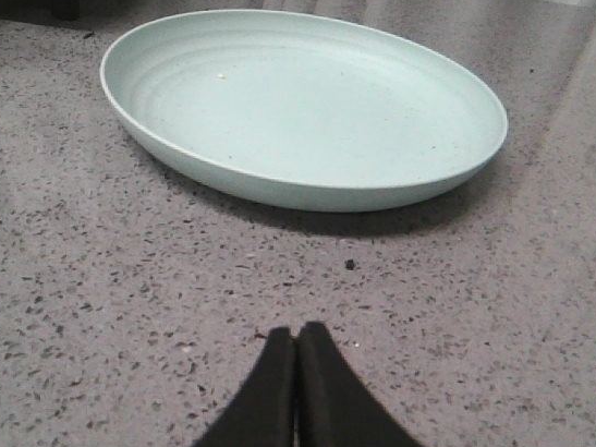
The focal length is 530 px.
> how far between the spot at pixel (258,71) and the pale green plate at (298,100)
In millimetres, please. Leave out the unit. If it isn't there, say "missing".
41
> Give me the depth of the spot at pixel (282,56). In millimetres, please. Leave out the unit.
342
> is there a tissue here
No.
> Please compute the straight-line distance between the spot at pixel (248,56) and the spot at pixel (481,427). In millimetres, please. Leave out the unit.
258
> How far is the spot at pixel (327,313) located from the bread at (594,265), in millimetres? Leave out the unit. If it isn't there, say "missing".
missing
